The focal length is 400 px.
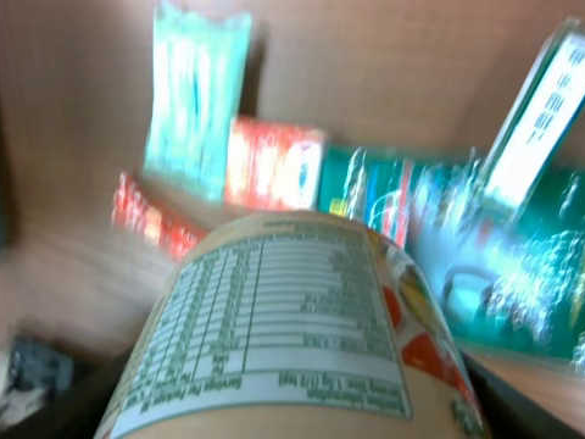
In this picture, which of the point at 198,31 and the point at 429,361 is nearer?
the point at 429,361

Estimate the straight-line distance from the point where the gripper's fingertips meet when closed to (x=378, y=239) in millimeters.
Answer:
36

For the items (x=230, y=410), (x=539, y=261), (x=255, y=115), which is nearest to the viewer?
(x=230, y=410)

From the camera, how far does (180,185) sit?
0.350 meters

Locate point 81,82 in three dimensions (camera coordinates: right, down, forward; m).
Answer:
(-0.193, -0.125, 0.360)

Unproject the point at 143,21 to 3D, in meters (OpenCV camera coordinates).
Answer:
(-0.122, -0.162, 0.322)

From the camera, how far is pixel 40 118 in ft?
1.277

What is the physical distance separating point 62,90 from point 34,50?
46 millimetres

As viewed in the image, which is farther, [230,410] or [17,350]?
[17,350]

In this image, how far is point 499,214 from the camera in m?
0.252

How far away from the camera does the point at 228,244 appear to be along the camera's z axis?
0.295ft

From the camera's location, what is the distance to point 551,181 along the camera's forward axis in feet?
0.796

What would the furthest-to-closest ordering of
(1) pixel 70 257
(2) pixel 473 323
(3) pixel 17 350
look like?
(3) pixel 17 350, (1) pixel 70 257, (2) pixel 473 323

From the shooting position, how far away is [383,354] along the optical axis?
6.6cm

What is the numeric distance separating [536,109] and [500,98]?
0.036 meters

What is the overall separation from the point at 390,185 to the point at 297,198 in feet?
0.214

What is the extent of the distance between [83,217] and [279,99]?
0.805 feet

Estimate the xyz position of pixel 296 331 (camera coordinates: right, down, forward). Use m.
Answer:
(0.001, 0.019, 0.067)

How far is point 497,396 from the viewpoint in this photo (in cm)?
6.8

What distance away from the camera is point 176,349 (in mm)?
71

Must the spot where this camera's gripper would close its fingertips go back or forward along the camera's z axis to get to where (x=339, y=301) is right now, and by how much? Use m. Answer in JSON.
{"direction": "back", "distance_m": 0.021}

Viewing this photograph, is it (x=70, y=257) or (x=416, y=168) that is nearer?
(x=416, y=168)

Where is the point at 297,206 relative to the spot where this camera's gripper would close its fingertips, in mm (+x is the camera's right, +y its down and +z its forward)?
(4, -44, 190)

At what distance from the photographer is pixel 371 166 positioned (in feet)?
0.909

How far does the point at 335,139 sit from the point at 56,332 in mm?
407

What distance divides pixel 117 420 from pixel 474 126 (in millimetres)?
259

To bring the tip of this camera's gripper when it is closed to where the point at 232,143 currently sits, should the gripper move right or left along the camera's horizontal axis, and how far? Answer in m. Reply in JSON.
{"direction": "left", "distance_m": 0.045}
